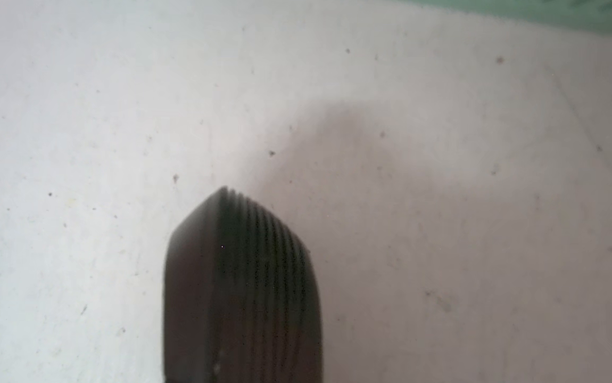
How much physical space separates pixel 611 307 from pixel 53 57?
0.203 m

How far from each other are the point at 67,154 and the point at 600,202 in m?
0.174

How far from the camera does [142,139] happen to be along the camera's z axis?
127 mm

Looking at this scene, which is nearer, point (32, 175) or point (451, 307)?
point (451, 307)

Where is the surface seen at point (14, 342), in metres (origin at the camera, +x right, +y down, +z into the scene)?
(-0.117, 0.056, 0.124)

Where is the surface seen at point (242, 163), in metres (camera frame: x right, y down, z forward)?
(-0.023, -0.009, 0.121)

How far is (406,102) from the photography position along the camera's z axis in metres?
0.117

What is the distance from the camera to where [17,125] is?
0.445ft

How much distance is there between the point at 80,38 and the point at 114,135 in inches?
1.67

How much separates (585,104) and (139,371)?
6.18 inches

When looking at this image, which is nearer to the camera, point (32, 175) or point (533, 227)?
point (533, 227)

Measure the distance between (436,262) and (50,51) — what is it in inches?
6.44

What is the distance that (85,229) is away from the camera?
12.6 cm

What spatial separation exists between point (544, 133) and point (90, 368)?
0.164 metres

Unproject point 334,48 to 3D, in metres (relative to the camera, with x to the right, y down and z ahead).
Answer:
(0.008, -0.043, 0.122)

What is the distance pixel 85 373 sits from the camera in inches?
4.70

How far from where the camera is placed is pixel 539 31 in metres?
0.115

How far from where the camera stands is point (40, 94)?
0.446 ft

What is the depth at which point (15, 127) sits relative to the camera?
136mm

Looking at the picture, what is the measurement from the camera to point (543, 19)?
0.111 metres
